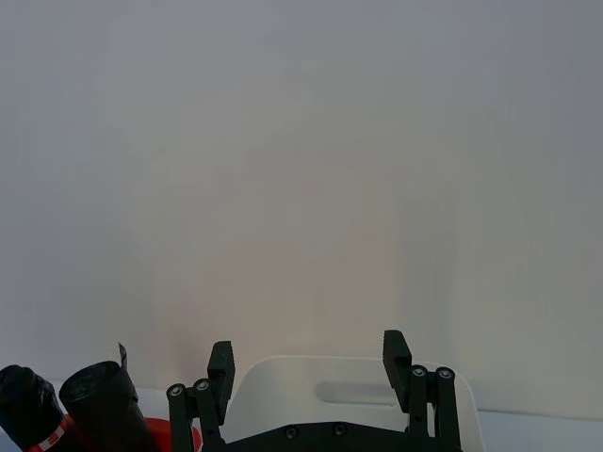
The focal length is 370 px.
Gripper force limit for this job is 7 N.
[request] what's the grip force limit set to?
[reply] 7 N
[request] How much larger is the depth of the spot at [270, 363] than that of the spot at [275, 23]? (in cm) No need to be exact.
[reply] 10
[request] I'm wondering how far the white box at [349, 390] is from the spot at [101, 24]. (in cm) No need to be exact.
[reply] 38
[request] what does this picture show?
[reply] A black two-fingered gripper is in front of a white plastic piece with a slot, with dark cylindrical items at the lower left and a plain pale surface behind.
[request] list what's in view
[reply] black gripper, white plastic piece with a slot, two dark cylindrical items, something red, pale wall
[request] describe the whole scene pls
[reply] Most of the frame is a blank, pale grey surface. Along the bottom, a black gripper with open fingers sits in front of a white, rounded plastic piece that has a slot in it. Two dark cylindrical items and something red are in the lower left corner.
